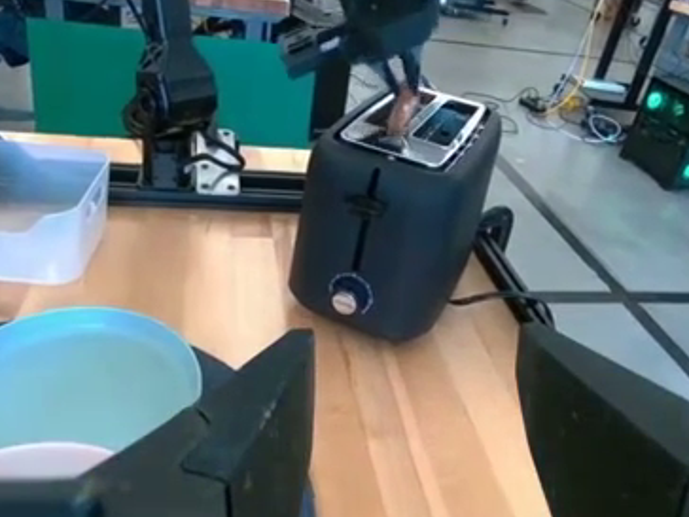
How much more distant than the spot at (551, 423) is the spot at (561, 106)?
3.99 m.
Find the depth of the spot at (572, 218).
2.86 m.
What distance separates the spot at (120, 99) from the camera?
1.81 m.
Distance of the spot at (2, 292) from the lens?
0.57 m.
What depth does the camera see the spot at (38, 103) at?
1.79 m.
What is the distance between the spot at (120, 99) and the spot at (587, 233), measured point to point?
2.02 m.
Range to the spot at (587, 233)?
2.74 m.
